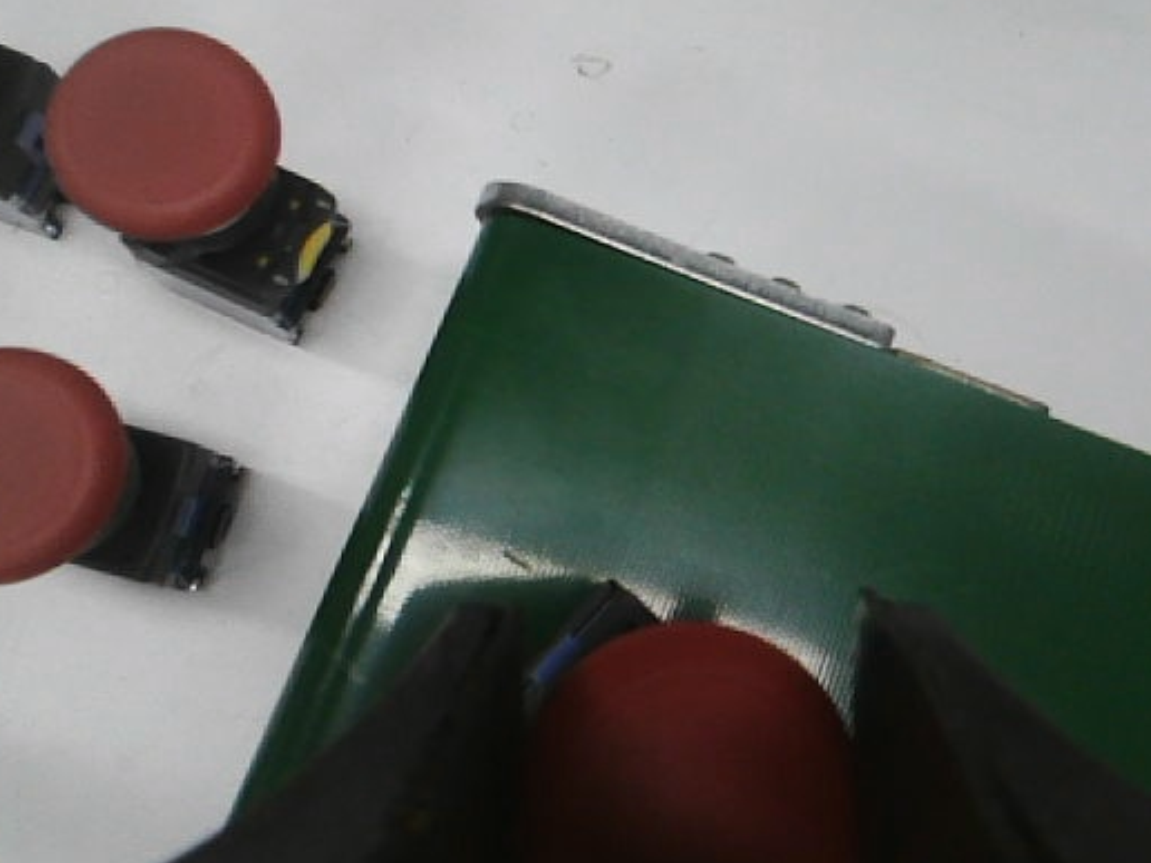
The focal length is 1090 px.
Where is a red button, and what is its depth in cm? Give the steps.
Pixel: (47, 449)
Endpoints: (47, 355), (47, 569)
Size in pixels = 569 − 355 = 214 px
True size ≈ 3.4 cm
Distance from the camera = focal length × true size / size in pixels = 1090 × 3.4 / 214 = 17.3 cm
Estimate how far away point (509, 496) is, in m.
0.190
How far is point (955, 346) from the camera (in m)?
0.280
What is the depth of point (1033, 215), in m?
0.290
